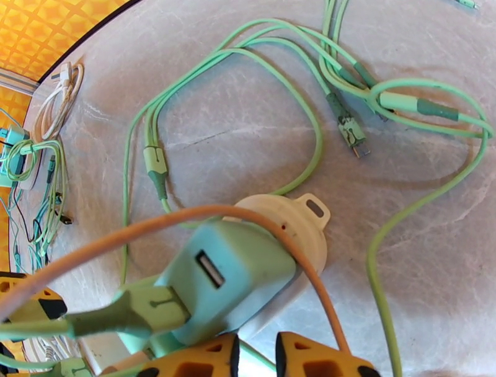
How far across, left or right, is the teal charger seen at column 231, row 267 from the jaws? Answer in a sentence. -> The left/right gap between the gripper fingers and the teal charger seen at column 231, row 267 measures 0.4in to the left.
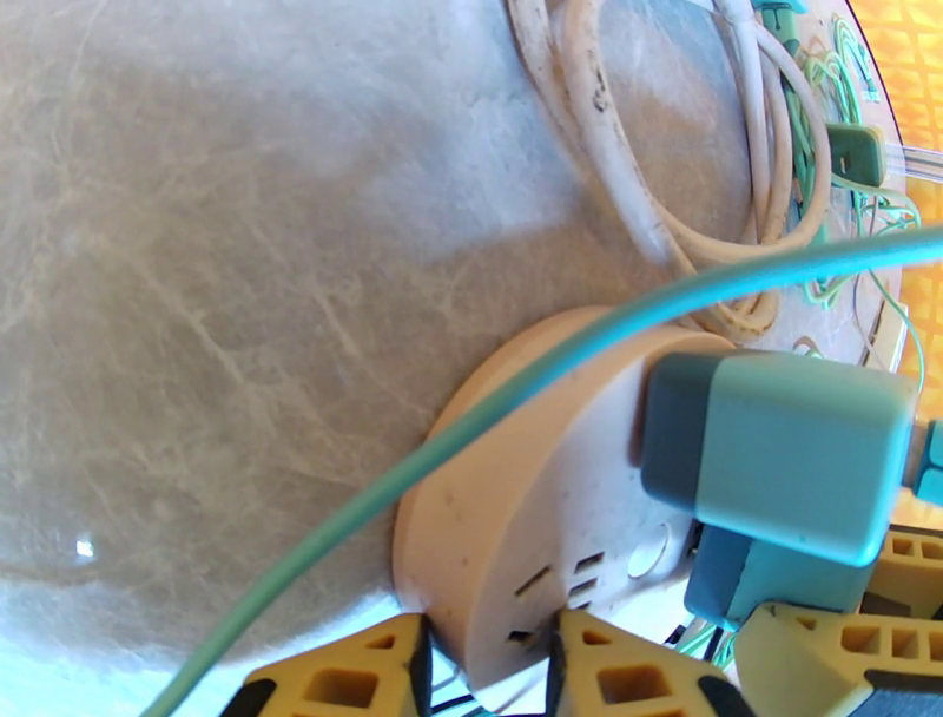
How far across, left or right, is the socket seen at column 538, row 521 from the jaws? Answer in a sentence. -> The left/right gap between the gripper fingers and the socket seen at column 538, row 521 measures 0.3in to the right.
